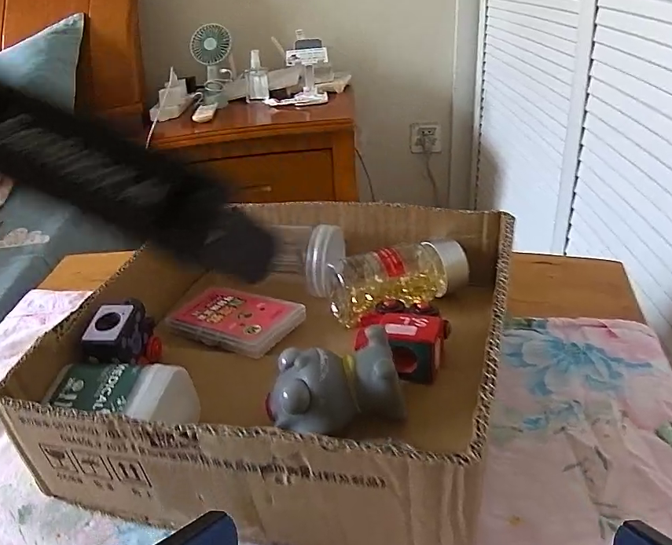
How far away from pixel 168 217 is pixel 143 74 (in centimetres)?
142.9

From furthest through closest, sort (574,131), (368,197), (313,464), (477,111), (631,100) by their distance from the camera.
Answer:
1. (368,197)
2. (477,111)
3. (574,131)
4. (631,100)
5. (313,464)

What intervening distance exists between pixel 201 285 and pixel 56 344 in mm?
161

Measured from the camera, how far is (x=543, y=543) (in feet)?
0.81

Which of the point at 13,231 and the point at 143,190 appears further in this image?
the point at 13,231

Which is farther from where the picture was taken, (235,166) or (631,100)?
(235,166)

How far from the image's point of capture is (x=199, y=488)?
249 mm

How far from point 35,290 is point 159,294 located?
0.20 metres

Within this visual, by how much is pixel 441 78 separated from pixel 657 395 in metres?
1.34

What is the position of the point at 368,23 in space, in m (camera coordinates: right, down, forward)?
(0.063, -0.657, 1.443)

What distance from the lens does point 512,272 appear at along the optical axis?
18.70 inches

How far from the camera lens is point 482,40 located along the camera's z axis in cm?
139.3

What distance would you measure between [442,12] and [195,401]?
1389 millimetres

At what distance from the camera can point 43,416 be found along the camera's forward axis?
25.6 centimetres

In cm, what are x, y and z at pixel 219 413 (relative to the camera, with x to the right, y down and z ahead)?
(-6.9, 7.9, 32.9)

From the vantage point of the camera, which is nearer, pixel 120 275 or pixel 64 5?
pixel 120 275

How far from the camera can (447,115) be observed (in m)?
1.57

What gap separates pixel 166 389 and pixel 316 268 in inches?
6.05

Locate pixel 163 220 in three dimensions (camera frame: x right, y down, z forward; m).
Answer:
(-0.034, -0.011, 0.112)

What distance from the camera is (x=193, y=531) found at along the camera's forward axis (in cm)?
11.1

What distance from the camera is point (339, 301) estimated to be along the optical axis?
0.39 metres

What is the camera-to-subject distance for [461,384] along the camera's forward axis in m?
0.33

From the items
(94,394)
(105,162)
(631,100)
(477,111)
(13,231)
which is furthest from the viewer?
(477,111)
